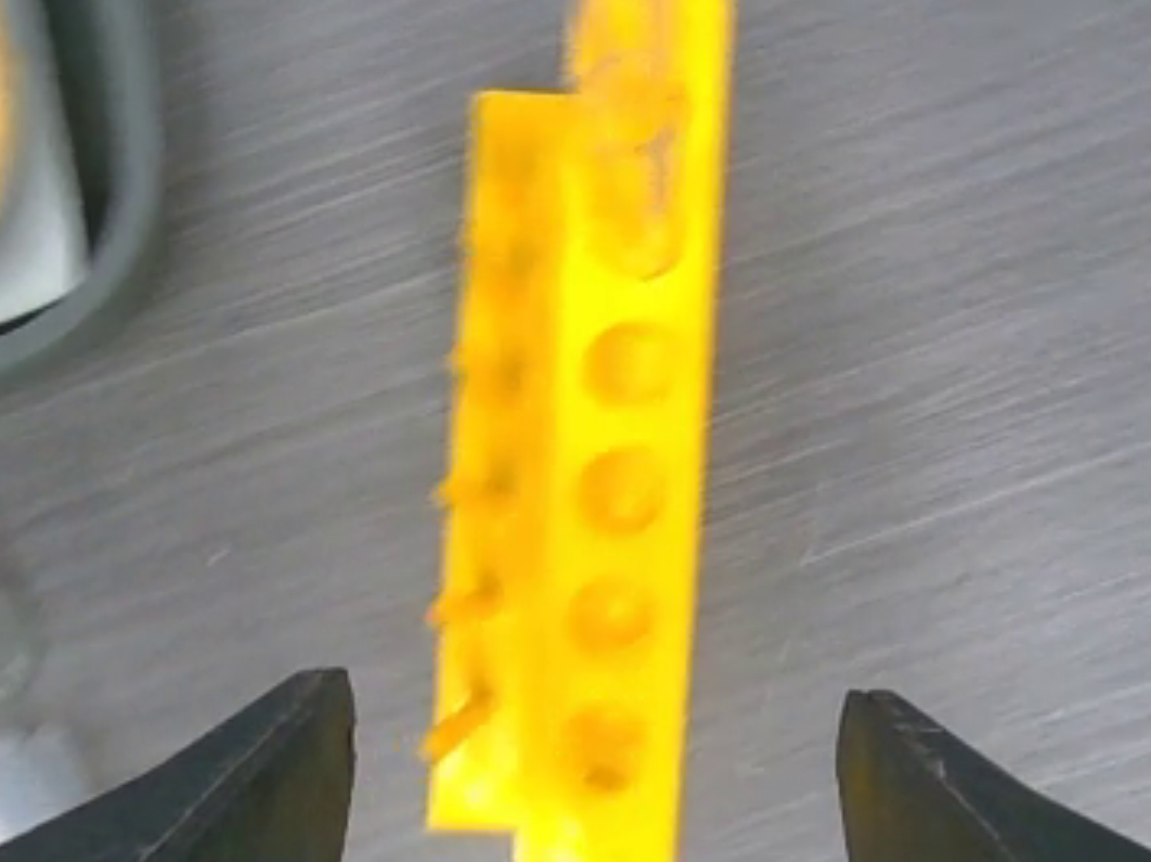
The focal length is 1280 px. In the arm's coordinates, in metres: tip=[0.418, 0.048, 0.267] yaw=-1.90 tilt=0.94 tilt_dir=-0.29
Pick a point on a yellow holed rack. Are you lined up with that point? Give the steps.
Yellow holed rack: at (560, 616)
Where the gripper would land if lowered straight down: (634, 683)
Offset right in the picture ~ -0.018 m
Offset up in the picture ~ 0.016 m
Picture right, in the arm's axes = (cos(yaw), sin(yaw)) = (cos(-1.90), sin(-1.90)) = (-0.323, -0.946)
Picture up, in the arm's axes = (-sin(yaw), cos(yaw)) = (0.946, -0.323)
Move = offset right * picture right + offset up * picture up = -0.018 * (-0.323, -0.946) + 0.016 * (0.946, -0.323) = (0.021, 0.012) m
Goal = tip + move = (0.418, 0.048) + (0.021, 0.012) = (0.439, 0.060) m
Length of the move = sqrt(0.021**2 + 0.012**2) = 0.024 m
Lined up (within 0.02 m)? 0.024 >= 0.02, so no
